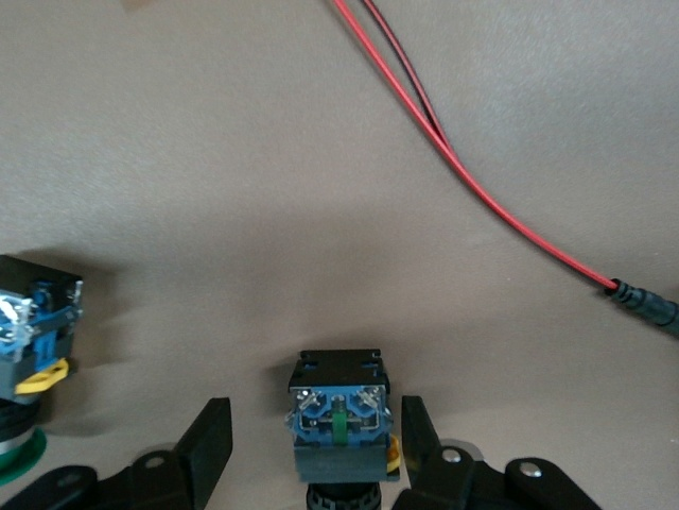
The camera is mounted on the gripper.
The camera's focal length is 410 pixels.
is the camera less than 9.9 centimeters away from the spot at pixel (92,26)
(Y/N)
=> N
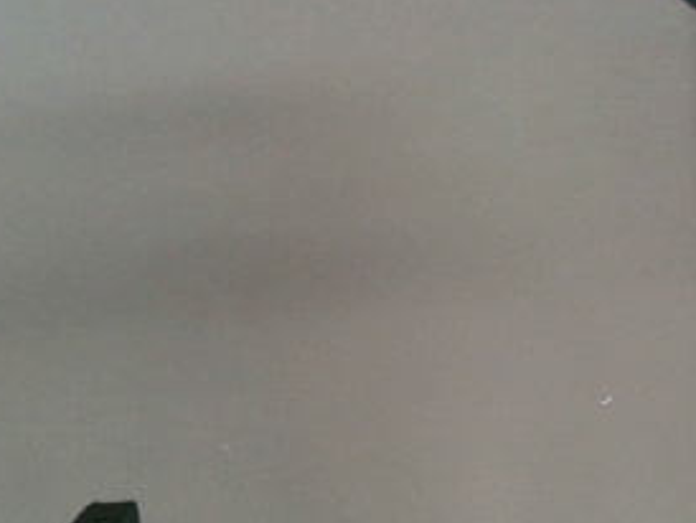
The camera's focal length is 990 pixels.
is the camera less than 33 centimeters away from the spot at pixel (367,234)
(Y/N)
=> N
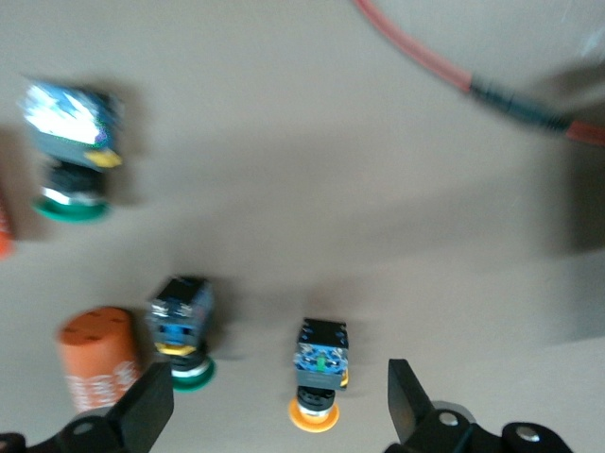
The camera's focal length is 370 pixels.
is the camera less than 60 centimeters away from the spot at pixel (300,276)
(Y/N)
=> Y
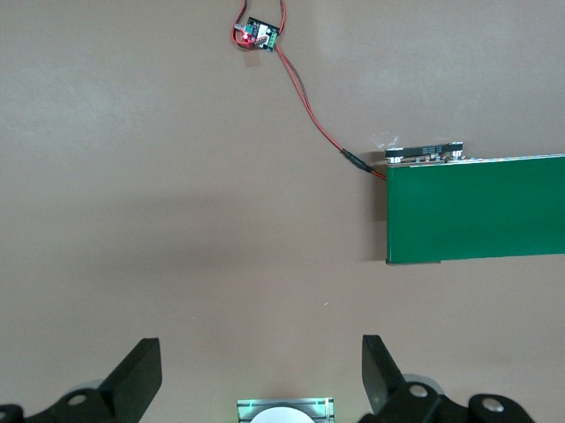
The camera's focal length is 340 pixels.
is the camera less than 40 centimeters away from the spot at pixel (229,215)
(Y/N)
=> N
